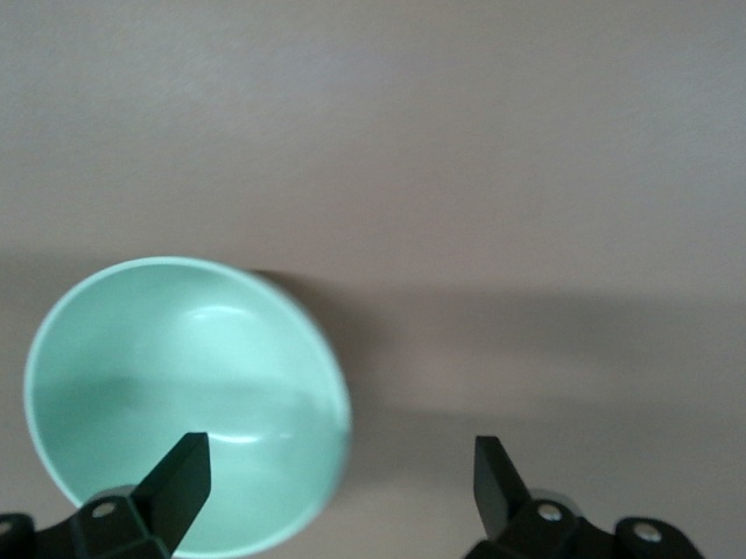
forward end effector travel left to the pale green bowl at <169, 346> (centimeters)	6.5
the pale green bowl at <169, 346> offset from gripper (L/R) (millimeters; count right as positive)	-92
